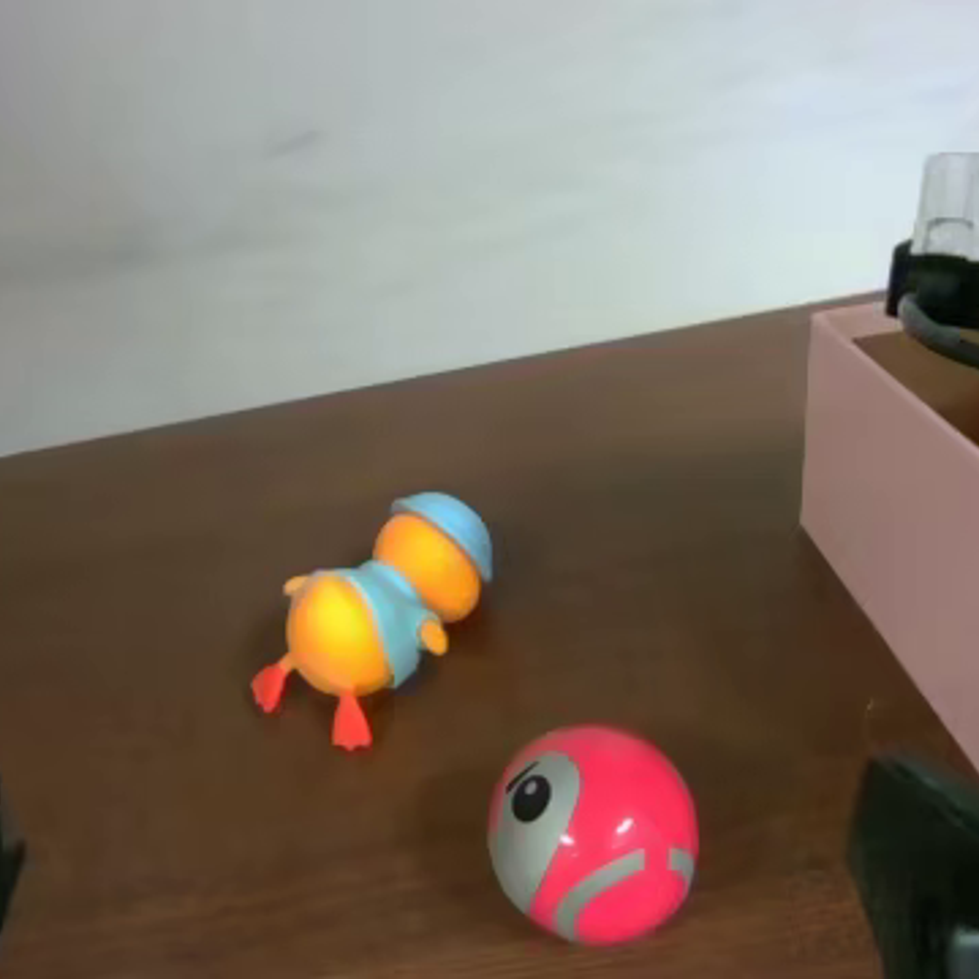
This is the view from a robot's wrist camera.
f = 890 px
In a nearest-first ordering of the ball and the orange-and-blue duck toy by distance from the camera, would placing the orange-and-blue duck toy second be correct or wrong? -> Correct
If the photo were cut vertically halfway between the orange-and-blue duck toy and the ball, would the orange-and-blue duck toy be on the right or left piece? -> Left
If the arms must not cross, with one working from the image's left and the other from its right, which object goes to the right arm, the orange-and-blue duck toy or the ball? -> The ball
